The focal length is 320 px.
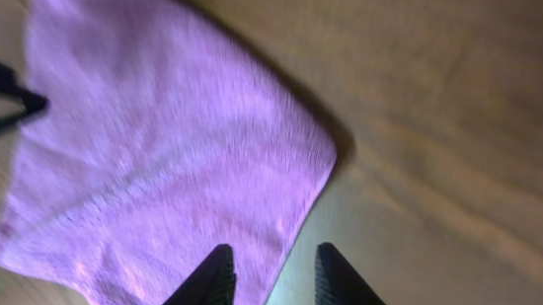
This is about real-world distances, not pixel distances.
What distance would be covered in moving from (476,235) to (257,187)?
0.145m

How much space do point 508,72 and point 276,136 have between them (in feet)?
0.475

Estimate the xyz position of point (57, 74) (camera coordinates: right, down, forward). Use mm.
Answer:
(-196, -72, 290)

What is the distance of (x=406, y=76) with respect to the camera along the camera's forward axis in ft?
0.656

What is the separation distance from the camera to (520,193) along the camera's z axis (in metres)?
0.187

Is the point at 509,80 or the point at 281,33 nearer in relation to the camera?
the point at 509,80

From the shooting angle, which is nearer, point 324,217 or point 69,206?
point 324,217

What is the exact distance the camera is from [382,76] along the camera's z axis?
0.204m

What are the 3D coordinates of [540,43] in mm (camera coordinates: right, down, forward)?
(150, -61, 177)

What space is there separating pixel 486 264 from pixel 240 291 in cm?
17.2

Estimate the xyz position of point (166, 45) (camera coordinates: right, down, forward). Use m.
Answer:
(-0.083, -0.084, 0.251)

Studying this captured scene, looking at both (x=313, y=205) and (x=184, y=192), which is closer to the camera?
(x=313, y=205)

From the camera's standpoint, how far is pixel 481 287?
0.199 meters

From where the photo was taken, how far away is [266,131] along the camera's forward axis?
0.231 m

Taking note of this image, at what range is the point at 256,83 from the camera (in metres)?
0.226

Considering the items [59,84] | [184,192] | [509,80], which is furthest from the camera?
[59,84]

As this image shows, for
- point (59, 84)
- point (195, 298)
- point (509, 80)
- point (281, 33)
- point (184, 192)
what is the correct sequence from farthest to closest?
point (59, 84) > point (184, 192) > point (281, 33) > point (509, 80) > point (195, 298)

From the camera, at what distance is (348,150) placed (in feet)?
0.708

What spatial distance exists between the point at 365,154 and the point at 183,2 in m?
0.177

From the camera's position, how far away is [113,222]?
0.287 meters

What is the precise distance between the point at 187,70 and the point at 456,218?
0.703 feet

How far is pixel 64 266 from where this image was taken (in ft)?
1.025

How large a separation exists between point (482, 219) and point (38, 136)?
14.74 inches
